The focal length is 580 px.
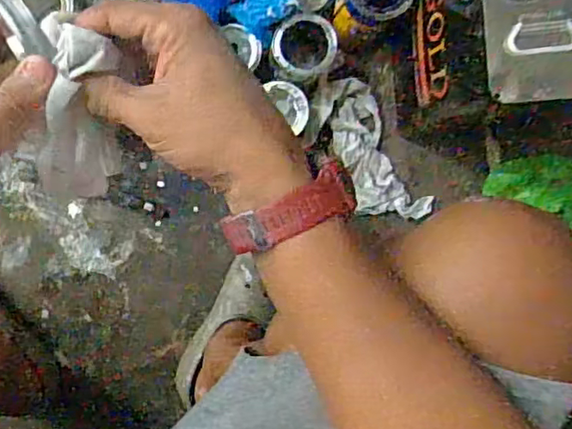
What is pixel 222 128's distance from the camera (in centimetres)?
30.7

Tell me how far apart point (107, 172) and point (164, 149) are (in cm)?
6.6

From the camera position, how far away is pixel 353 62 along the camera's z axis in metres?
0.78

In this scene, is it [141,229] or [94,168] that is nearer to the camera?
[94,168]

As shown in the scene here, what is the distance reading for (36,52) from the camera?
0.981 ft

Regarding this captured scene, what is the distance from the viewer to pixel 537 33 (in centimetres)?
59.4

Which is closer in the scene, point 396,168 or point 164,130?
point 164,130

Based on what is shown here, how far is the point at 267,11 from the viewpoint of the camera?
2.253ft

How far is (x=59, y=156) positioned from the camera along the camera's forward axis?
13.36 inches

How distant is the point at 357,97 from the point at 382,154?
85mm

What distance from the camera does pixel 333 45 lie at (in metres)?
0.71

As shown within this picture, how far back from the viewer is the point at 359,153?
80.6 cm

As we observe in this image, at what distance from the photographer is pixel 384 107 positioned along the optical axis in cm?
82.4

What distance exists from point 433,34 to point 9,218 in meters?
0.57

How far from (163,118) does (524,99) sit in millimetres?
413

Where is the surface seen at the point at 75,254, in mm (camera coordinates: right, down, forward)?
(-288, 54, 754)

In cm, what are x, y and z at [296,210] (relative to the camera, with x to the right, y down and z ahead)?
(0.3, -0.2, 31.7)

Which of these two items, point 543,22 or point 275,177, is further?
point 543,22

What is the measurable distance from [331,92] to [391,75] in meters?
0.09

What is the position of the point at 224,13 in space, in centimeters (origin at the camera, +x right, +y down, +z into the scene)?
(-7.7, -24.1, 69.8)

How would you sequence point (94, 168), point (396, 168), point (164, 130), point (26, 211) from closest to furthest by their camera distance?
point (164, 130)
point (94, 168)
point (26, 211)
point (396, 168)

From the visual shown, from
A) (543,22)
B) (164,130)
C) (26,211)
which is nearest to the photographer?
(164,130)

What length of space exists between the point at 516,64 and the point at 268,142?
0.37 metres
